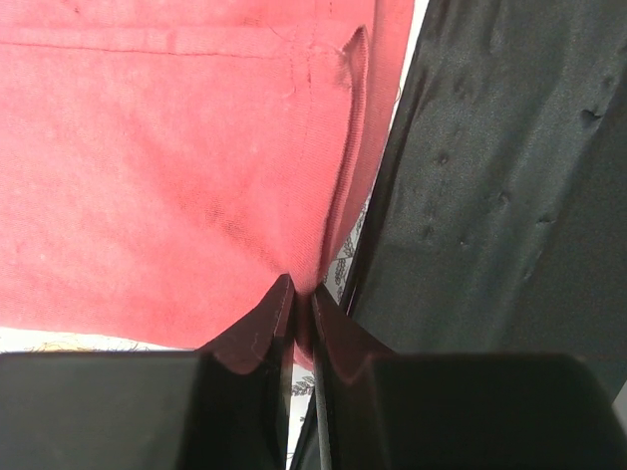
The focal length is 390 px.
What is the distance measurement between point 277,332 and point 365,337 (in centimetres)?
2.0

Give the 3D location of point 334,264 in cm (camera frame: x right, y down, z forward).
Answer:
(0.8, 1.2, 15.7)

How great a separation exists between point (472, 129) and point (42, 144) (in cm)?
16.3

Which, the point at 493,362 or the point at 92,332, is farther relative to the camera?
the point at 92,332

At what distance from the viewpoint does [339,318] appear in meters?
0.100

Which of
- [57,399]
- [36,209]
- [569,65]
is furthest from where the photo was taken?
[36,209]

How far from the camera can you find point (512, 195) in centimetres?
14.5

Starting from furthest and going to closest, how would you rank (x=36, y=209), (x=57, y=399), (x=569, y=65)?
(x=36, y=209) → (x=569, y=65) → (x=57, y=399)

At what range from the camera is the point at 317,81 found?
0.438 ft

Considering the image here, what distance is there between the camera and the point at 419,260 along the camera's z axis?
154 mm

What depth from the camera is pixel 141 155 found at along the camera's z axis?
0.486 ft

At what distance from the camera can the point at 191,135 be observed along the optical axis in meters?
0.145

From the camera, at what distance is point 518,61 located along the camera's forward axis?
0.132m

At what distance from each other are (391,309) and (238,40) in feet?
0.382

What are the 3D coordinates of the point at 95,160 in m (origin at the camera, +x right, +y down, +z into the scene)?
(-0.086, -0.029, 0.150)

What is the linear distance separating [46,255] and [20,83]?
69 mm

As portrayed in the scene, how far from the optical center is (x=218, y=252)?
0.512 feet

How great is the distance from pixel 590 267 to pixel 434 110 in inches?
3.40

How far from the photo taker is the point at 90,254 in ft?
0.528

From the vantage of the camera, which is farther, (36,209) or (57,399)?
(36,209)

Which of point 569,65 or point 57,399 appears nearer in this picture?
point 57,399

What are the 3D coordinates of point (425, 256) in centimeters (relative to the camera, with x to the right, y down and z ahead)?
(4.4, 0.8, 15.4)
